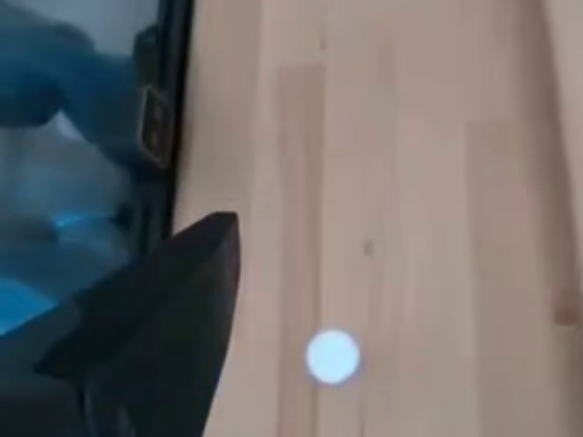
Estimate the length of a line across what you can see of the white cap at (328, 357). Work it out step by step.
Actual span ≈ 3.1 cm
Edges: (306, 357), (360, 357)
Apparent span = 360 − 306 = 54 px
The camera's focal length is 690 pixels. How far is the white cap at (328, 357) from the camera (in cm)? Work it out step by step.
Distance from the camera = focal length × actual span / apparent span = 690 × 3.1 / 54 = 39.6 cm
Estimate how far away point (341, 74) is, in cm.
47.3
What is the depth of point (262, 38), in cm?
48.7
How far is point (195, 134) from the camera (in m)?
0.47
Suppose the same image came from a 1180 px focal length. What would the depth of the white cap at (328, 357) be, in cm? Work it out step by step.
Distance from the camera = focal length × actual span / apparent span = 1180 × 3.1 / 54 = 67.7 cm
